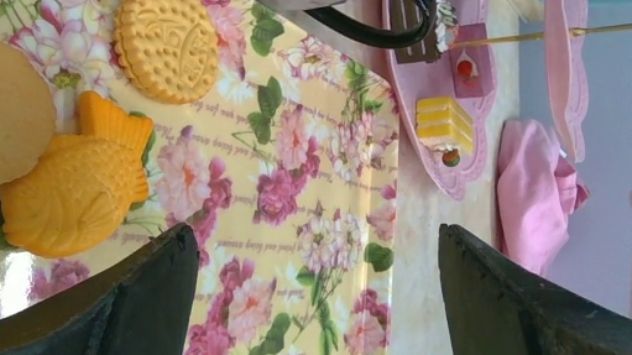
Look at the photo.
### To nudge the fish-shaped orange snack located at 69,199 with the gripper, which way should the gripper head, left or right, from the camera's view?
left

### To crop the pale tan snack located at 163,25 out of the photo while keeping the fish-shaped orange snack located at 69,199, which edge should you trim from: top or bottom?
top

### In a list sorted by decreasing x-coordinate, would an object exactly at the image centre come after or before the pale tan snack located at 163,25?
before

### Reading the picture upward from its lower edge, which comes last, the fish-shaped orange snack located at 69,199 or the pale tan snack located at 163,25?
the pale tan snack

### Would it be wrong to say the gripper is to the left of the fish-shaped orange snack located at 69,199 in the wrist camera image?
yes

